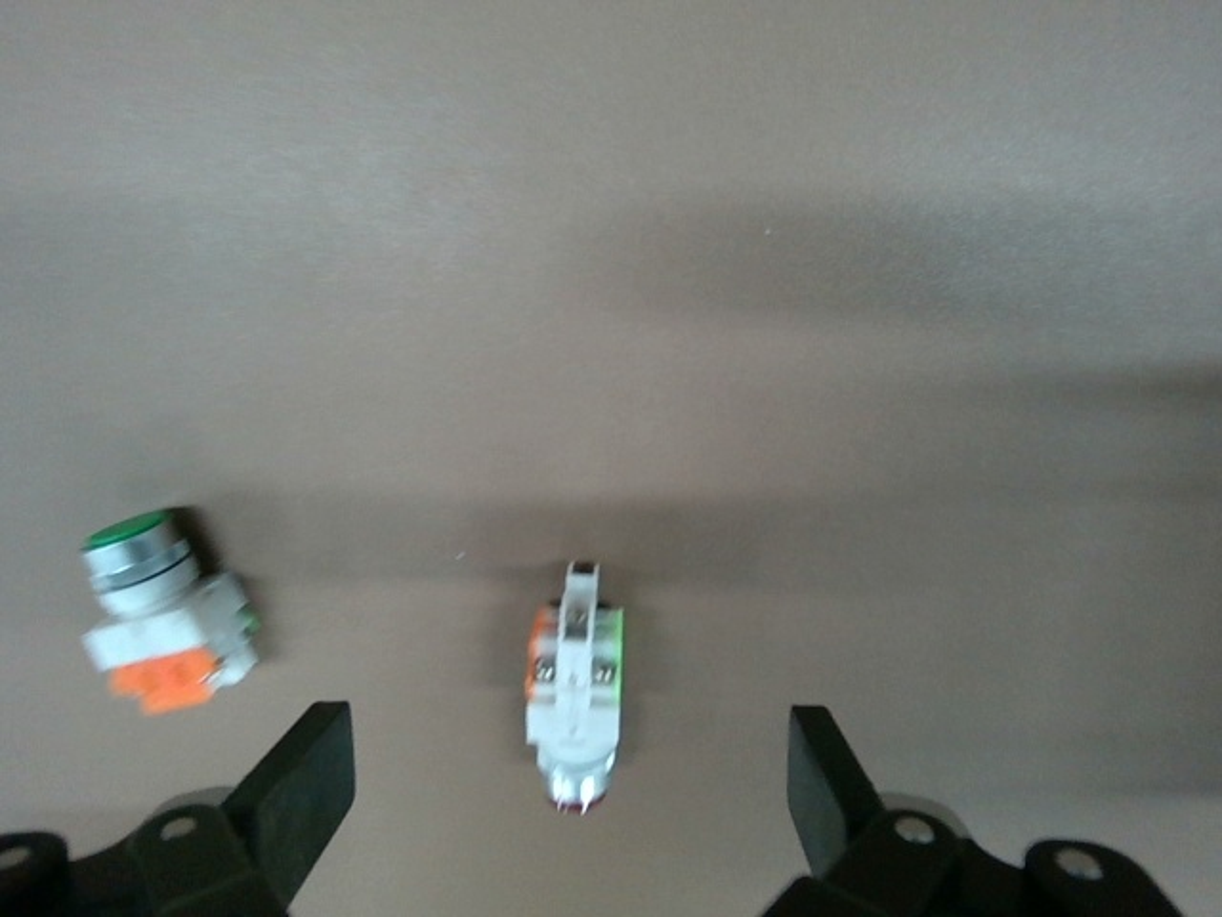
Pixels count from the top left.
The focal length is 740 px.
End to end, the red button near 573,686 spans about 8.6 cm.
To fit around the red button near 573,686, the fingers should spread 3.1 cm.
Measured from the camera, the green-capped switch near 163,618 is 23.8 cm away.
